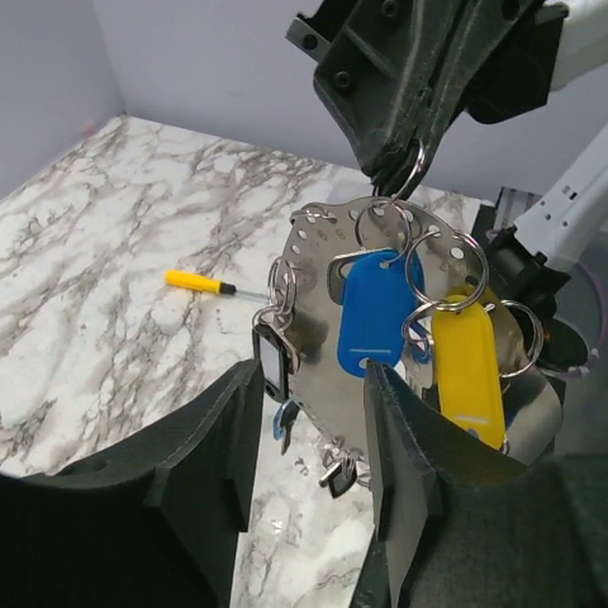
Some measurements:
Toward which side of the image, left or right, must the yellow tag move to be horizontally centred?
A) right
B) left
-> B)
Say the robot moves its gripper 37 millimetres forward in the direction it's pointing. Would the fingertips end up short of where they'd be level with the blue-tagged key?
A) No
B) Yes
-> A)
is the gripper's straight-ahead path within 10 millimetres of the blue-tagged key?
A) Yes
B) No
-> B)
